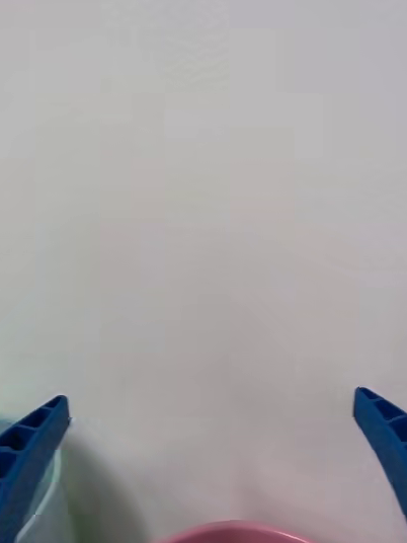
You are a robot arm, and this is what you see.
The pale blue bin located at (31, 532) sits 24 cm from the camera.
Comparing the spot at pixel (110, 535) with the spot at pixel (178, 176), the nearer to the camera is the spot at pixel (178, 176).
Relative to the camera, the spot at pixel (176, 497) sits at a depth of 29 cm.
